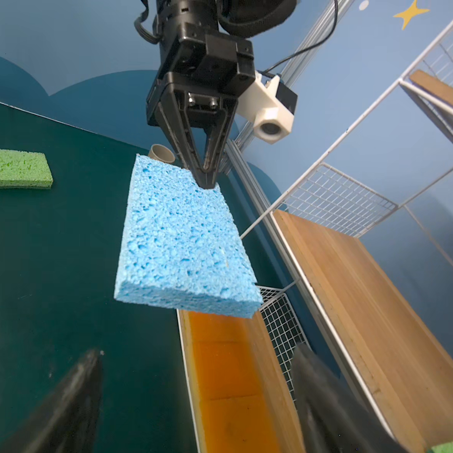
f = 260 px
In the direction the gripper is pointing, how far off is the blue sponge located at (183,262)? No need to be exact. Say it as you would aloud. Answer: Five centimetres.
